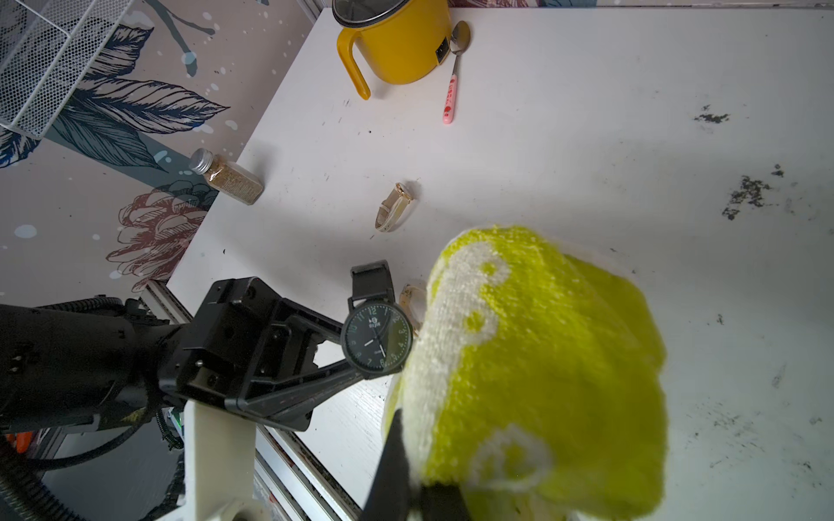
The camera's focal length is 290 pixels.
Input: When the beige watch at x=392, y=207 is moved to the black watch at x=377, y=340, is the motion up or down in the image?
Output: down
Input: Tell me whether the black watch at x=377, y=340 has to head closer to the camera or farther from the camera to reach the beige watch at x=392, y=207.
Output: farther
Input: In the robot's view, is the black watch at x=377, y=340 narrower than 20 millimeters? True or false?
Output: false
